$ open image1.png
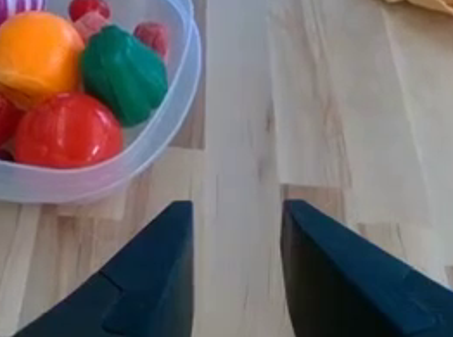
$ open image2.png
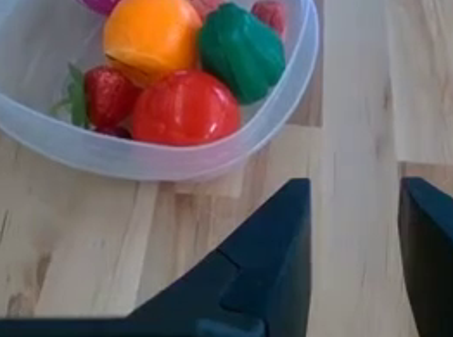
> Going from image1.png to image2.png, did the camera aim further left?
yes
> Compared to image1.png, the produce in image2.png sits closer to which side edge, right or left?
right
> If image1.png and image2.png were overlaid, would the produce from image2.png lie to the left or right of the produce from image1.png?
right
